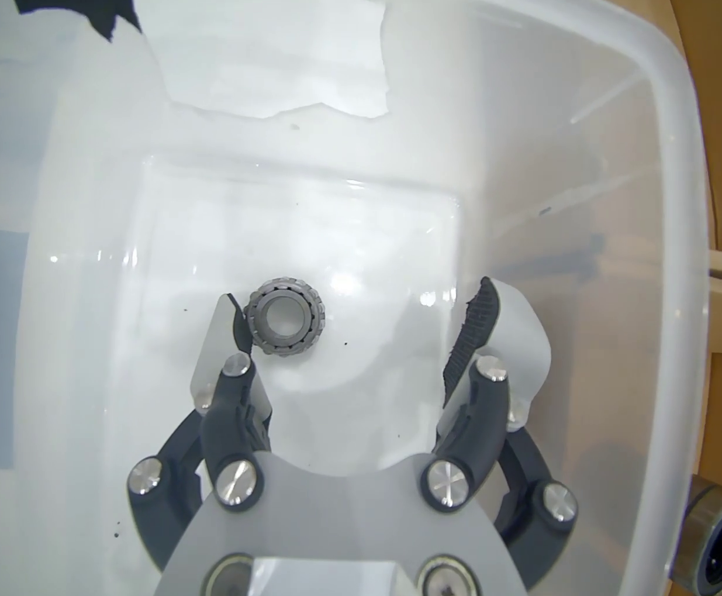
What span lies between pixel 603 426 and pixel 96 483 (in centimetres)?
20.9

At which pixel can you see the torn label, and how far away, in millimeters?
(272, 58), 140 millimeters

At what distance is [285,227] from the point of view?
0.140 metres

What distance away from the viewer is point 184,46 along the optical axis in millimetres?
133

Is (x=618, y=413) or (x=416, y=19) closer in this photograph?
(x=618, y=413)

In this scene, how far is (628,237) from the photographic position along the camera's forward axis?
0.075 metres

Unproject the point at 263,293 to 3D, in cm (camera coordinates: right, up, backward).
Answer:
(-4.5, 0.2, -12.6)

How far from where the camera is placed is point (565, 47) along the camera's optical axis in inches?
6.44

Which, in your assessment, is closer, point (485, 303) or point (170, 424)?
point (485, 303)

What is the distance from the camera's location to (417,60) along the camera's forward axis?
15.1cm

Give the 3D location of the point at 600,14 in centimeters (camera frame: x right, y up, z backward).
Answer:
(17.1, 20.0, -16.7)

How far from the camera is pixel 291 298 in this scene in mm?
129

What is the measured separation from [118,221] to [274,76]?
0.357ft

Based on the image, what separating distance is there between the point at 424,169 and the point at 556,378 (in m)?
0.116

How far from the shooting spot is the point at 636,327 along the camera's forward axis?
0.235ft

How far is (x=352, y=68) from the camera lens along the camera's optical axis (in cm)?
14.6

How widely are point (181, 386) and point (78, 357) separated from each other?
1.98 inches

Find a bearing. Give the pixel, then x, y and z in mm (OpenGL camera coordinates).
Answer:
[286, 317], at (-36, -9, -132)

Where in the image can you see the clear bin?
[664,227]
